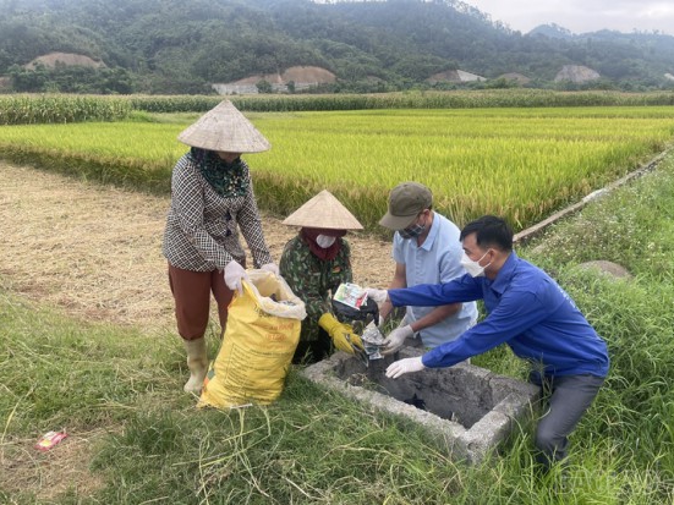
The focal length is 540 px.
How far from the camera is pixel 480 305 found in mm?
3697

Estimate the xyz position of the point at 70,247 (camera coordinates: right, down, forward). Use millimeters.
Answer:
(-2866, -53, 5854)

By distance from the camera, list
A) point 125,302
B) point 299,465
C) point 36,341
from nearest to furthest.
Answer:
point 299,465, point 36,341, point 125,302

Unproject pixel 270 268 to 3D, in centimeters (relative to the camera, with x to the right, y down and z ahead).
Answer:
(-33, 8, 272)

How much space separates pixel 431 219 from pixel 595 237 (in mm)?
2569

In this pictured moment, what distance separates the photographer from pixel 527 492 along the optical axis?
190cm

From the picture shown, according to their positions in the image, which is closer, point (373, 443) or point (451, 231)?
point (373, 443)

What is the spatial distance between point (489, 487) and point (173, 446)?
4.04ft

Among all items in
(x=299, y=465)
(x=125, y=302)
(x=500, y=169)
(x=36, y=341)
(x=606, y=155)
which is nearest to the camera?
(x=299, y=465)

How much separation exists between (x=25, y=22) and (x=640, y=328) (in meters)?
85.7

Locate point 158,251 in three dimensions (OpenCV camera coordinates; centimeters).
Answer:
(-189, -1, 575)

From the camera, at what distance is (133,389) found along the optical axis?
2.81m

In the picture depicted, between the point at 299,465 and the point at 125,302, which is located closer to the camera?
the point at 299,465

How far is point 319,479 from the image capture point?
1.91 metres

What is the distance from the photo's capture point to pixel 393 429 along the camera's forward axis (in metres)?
2.03

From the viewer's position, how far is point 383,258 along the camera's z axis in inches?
206

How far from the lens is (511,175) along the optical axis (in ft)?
20.7

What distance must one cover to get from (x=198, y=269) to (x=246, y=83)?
65.5 meters

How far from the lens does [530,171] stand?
6.47 meters

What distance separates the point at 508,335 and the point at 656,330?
49.7 inches

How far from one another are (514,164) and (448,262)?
16.4 feet

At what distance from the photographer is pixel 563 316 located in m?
2.20

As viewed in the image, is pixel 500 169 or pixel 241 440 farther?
pixel 500 169
